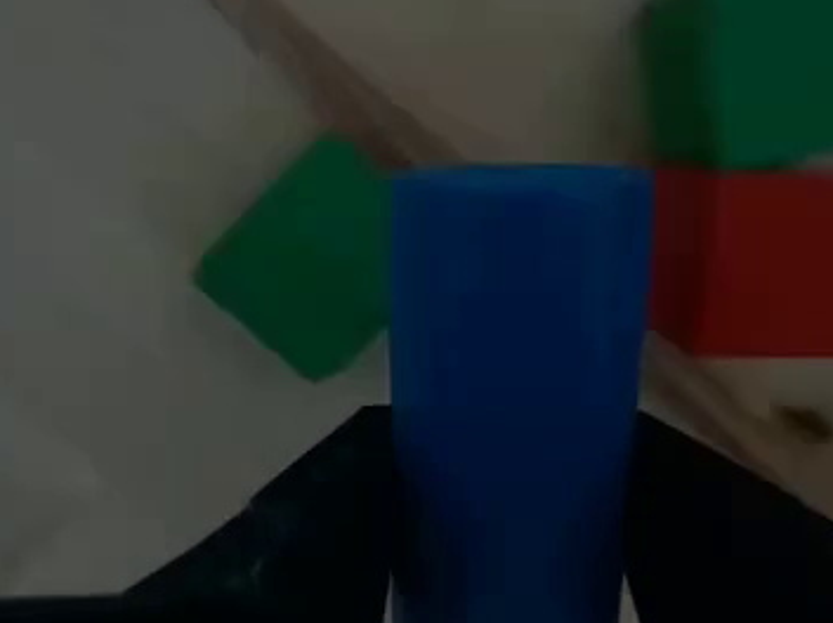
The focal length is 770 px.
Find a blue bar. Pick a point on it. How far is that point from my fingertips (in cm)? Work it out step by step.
Where the fingertips would meet: at (510, 437), depth ~ 10.9 cm
Blue bar: at (520, 239), depth ~ 7.7 cm
Ahead = object depth - fingertip depth = 7.7 - 10.9 = -3.2 cm
Right of the fingertips ~ -0.2 cm
Down from the fingertips ~ -2.5 cm
Straight-line distance = sqrt(ahead**2 + right**2 + down**2) = sqrt((-3.2)**2 + (-0.2)**2 + (-2.5)**2) = 4.1 cm
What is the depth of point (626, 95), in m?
0.15
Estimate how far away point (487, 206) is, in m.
0.08
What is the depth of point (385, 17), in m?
0.14
